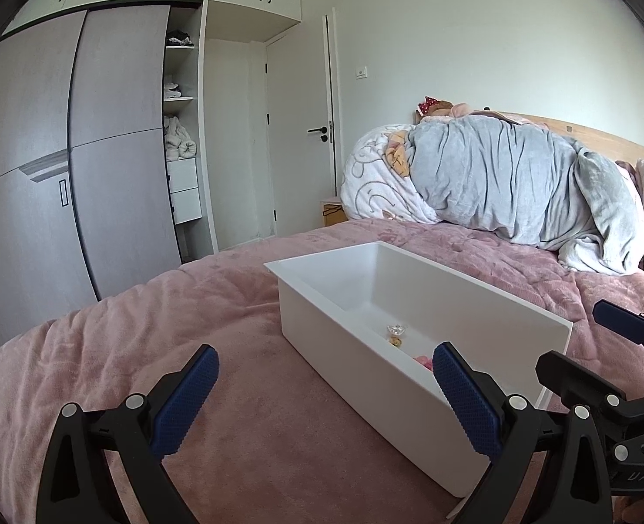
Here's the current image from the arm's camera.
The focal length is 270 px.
pixel of the box = 330,337
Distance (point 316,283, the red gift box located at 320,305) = not in view
est. distance point 157,187 to point 373,71 = 60.5 inches
farther from camera (the bedspread located at 190,311 vs point 420,368) = the bedspread located at 190,311
